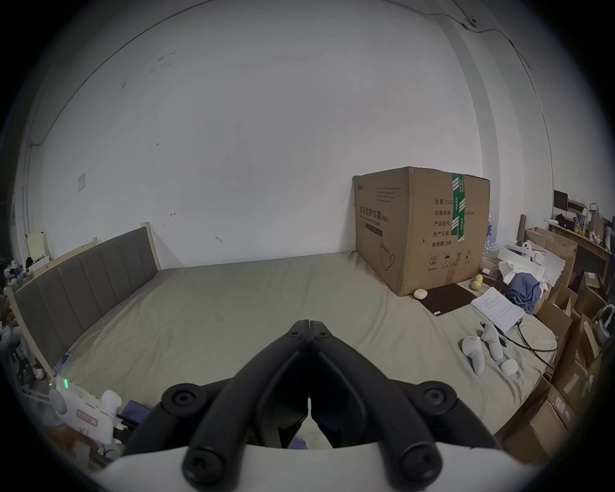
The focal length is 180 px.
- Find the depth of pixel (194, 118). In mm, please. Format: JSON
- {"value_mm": 868}
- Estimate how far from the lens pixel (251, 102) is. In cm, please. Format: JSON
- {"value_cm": 88.3}
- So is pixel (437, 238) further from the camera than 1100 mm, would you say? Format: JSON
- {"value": false}
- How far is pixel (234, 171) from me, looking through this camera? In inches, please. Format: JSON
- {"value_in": 39.9}
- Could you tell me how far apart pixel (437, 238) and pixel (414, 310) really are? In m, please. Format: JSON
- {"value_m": 0.289}
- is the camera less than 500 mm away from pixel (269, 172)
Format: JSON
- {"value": false}
